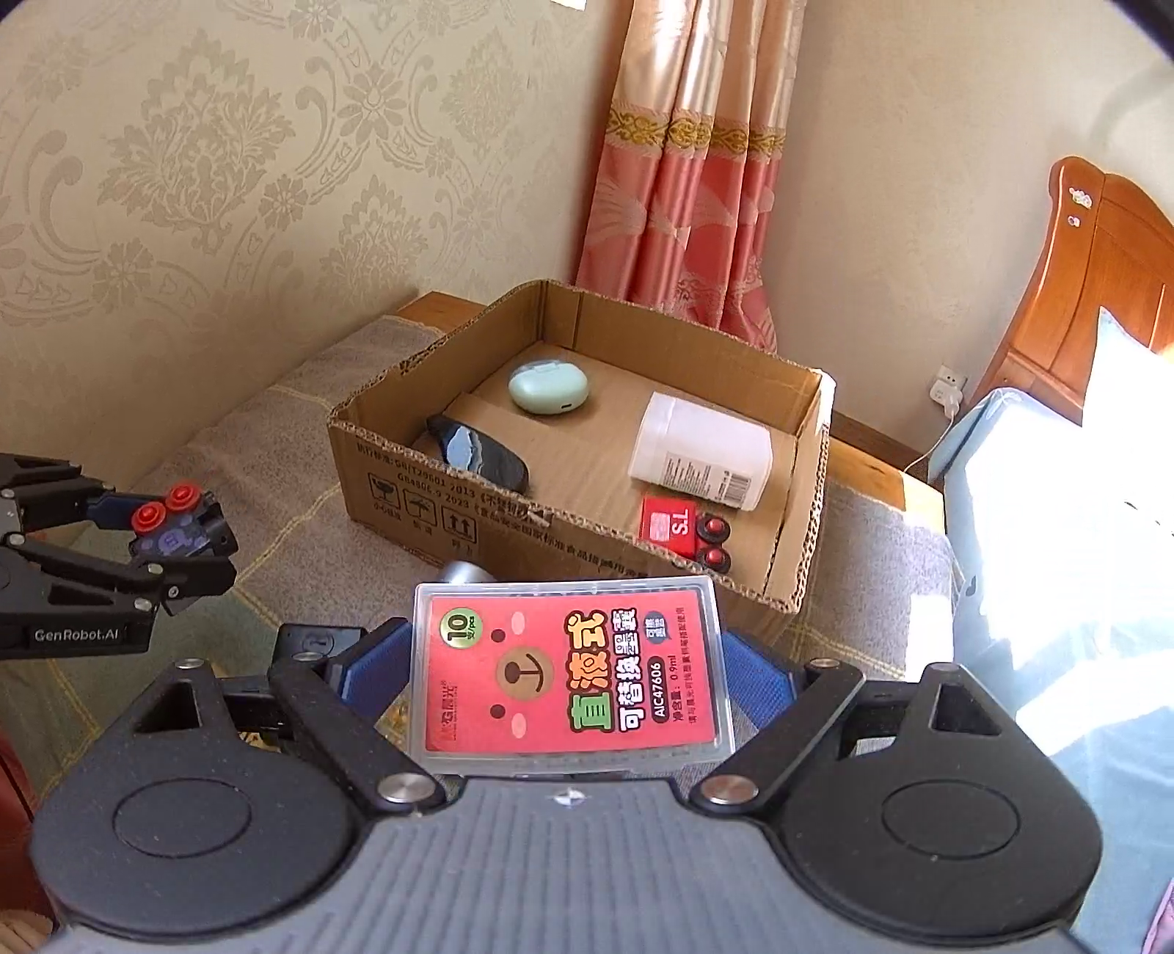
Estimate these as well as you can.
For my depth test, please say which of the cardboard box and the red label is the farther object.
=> The cardboard box is deeper.
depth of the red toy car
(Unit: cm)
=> Estimated at 28.6 centimeters.
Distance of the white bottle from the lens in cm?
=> Its depth is about 31.6 centimeters.
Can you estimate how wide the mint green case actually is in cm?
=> I'd say 5.7 centimeters.
